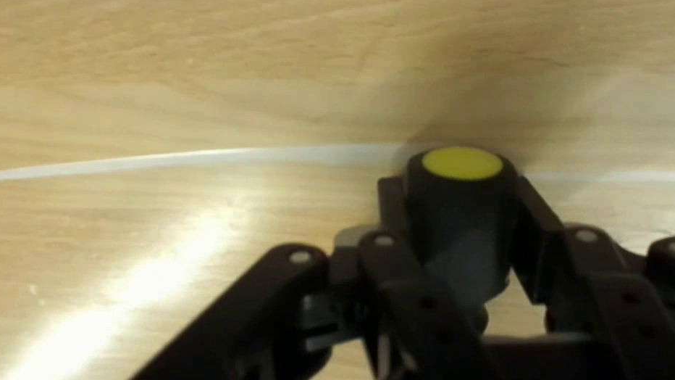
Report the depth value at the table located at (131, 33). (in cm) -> 18.3
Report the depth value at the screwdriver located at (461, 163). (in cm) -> 15.5
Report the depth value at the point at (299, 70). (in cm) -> 18.1
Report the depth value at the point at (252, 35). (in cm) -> 17.8
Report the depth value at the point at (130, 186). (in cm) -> 20.8
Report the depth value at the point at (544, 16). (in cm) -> 16.3
